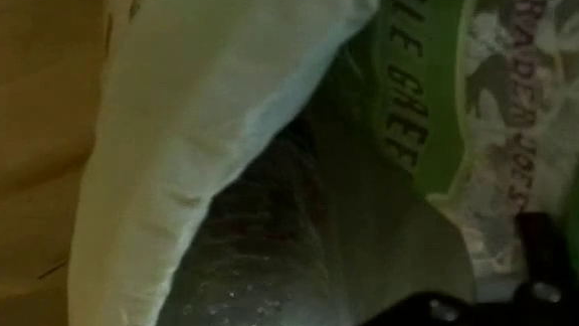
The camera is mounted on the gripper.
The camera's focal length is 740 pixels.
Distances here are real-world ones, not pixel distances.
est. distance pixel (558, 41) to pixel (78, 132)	0.322 meters
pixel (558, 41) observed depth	0.135 meters
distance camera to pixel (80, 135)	0.416 meters
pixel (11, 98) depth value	0.390 meters
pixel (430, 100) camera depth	0.160 meters
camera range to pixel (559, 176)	0.145 meters
